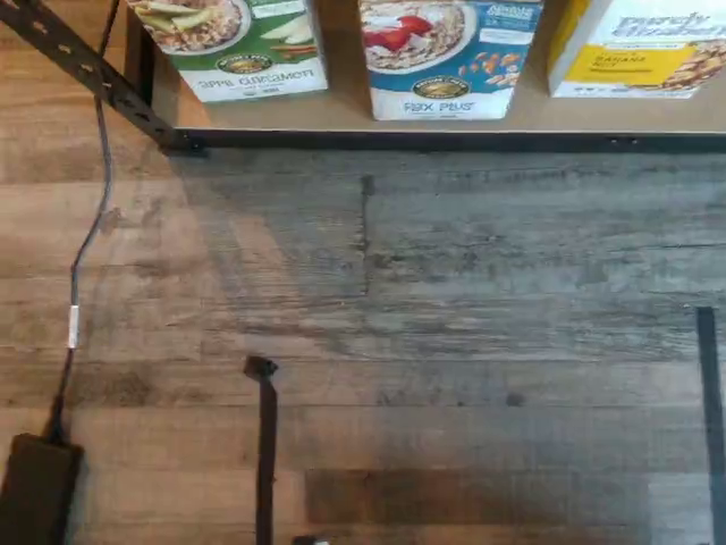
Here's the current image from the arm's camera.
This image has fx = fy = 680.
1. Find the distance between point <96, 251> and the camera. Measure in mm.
About 756 mm
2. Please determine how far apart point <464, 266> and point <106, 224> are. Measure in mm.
About 396 mm
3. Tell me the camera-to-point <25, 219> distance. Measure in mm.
About 765 mm
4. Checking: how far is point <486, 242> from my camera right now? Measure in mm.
About 727 mm
